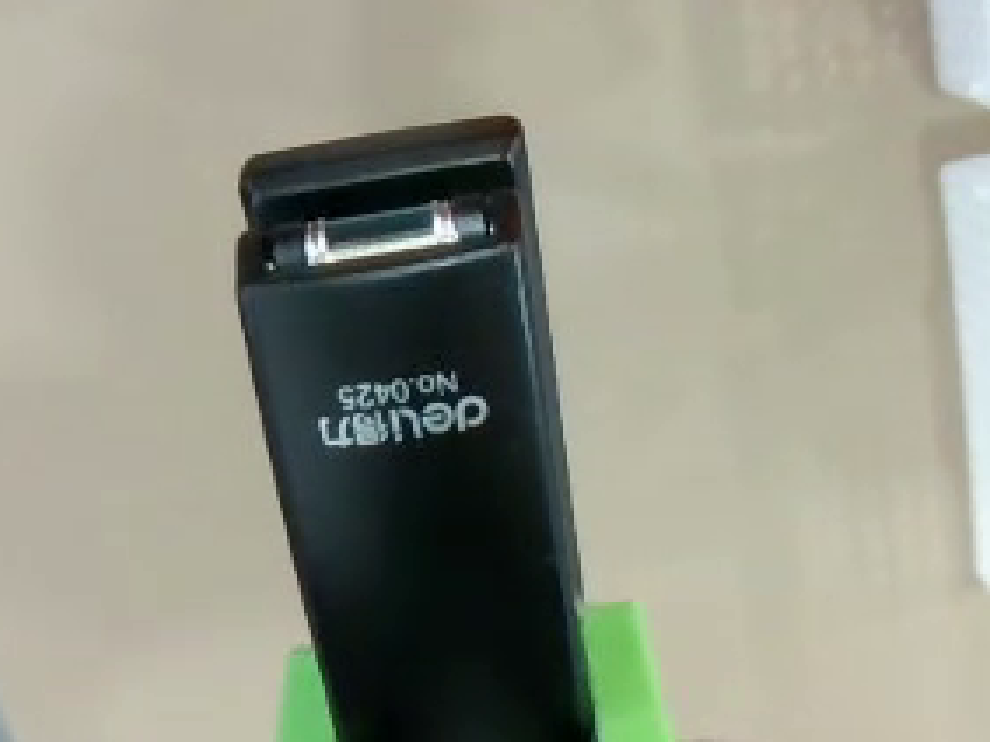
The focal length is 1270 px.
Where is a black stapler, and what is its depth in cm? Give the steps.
Position in the image: (439, 603)
Edge pixels: (309, 617), (580, 580)
Apparent size = sqrt((580 - 309)**2 + (617 - 580)**2) = 274 px
True size ~ 2.6 cm
Distance = focal length * true size / apparent size = 1270 * 2.6 / 274 = 12.1 cm
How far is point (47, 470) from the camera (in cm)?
49.8
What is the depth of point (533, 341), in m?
0.113
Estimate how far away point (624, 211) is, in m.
0.492
